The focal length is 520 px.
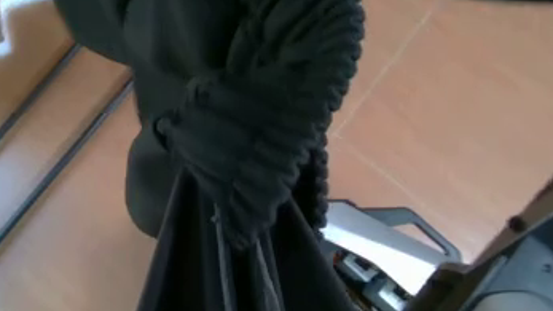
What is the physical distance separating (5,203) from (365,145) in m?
0.899

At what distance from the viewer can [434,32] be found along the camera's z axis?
1.476 metres

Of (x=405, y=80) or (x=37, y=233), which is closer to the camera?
(x=37, y=233)

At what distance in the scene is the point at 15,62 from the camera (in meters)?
1.238

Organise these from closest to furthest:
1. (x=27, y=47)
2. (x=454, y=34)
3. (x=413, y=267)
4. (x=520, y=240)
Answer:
(x=520, y=240)
(x=413, y=267)
(x=27, y=47)
(x=454, y=34)

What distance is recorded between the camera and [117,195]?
1.221 m

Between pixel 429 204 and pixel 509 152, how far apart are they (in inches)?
9.95

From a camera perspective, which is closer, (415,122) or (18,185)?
(18,185)

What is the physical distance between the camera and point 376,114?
4.573ft

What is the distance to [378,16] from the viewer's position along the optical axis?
4.783ft

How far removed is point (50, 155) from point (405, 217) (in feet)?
2.698

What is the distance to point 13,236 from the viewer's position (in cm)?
114.9

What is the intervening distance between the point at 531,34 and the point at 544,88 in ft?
0.493

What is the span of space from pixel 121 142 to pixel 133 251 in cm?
26.8

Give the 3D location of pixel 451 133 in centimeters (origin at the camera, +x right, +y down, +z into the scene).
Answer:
(43.1, -5.2, 141.1)

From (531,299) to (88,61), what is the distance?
3.776ft

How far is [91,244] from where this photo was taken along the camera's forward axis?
1.185m

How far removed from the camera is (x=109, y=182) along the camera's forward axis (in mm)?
1226

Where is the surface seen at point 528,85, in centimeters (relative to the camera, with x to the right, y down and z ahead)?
(63.3, -17.5, 147.8)

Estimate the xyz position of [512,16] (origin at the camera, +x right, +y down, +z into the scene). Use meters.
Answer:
(0.606, -0.360, 1.518)

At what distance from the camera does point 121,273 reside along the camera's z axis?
3.886ft

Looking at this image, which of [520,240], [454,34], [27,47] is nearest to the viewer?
[520,240]

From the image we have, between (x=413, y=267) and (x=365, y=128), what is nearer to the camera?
(x=413, y=267)
